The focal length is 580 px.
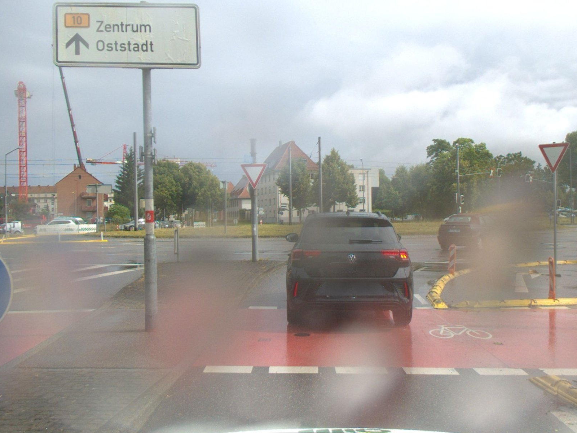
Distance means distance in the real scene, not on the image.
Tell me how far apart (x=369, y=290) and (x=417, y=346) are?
0.91 m

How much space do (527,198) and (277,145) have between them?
747cm

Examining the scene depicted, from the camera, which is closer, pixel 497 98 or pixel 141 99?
pixel 141 99

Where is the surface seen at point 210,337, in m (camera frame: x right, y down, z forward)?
(-0.98, 1.44, 7.36)

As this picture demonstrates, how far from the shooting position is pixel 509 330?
7.76m

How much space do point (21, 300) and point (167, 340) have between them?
13.5 feet

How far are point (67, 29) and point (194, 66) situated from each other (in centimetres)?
424

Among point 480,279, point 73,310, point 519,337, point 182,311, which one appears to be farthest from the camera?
point 480,279

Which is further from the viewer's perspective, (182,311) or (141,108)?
(182,311)

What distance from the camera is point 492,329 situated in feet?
25.2

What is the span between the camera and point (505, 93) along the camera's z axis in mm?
14862

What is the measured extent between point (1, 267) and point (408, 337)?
202 inches

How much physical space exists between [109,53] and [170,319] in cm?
365

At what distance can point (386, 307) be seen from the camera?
7442 millimetres

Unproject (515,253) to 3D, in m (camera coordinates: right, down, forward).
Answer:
(6.43, 1.01, 16.22)

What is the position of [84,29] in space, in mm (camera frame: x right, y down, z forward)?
(-1304, -1141, 3774)

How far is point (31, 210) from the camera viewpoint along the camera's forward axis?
3.90 meters

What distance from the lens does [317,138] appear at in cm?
1813

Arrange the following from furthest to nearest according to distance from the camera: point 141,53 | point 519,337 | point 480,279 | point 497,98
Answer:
1. point 497,98
2. point 480,279
3. point 141,53
4. point 519,337

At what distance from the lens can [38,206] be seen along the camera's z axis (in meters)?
3.67

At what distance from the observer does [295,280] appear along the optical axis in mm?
7618

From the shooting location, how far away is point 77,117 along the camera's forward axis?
12.6 feet
